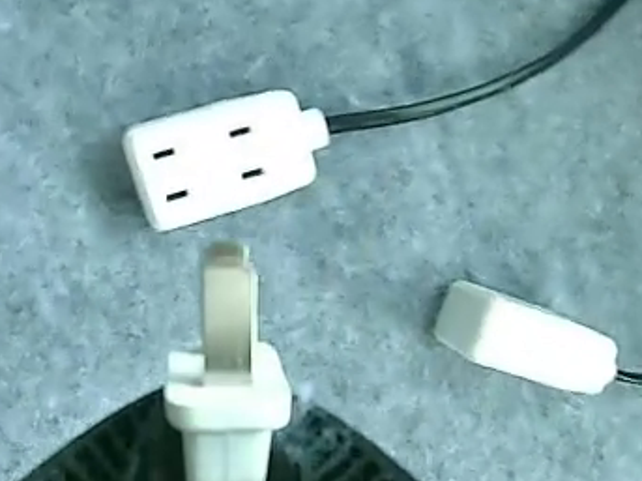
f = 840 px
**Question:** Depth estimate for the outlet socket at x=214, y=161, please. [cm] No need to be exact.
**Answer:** Somewhere near 23 cm.

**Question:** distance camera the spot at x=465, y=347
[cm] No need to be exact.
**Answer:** Approximately 26 cm.

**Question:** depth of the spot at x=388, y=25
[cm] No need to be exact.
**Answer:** Depth: 26 cm.

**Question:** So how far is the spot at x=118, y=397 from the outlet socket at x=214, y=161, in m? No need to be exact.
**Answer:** Estimated: 0.08 m.

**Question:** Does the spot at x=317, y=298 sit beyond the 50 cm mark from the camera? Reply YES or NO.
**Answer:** NO

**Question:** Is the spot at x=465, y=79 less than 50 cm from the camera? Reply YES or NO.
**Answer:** YES

